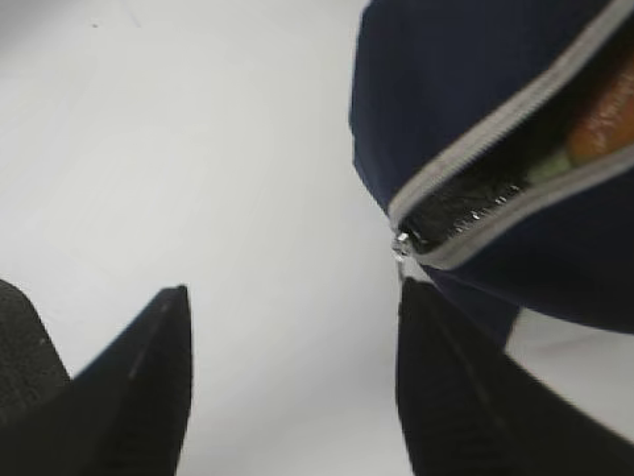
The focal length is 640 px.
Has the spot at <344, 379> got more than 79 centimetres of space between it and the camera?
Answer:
Nope
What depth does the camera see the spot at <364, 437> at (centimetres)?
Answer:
36.6 centimetres
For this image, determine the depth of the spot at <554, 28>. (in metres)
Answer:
0.190 metres
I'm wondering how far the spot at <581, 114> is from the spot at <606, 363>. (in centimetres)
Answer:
14.4 centimetres
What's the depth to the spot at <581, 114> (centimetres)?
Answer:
28.6 centimetres
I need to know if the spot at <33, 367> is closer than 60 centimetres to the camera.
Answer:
Yep
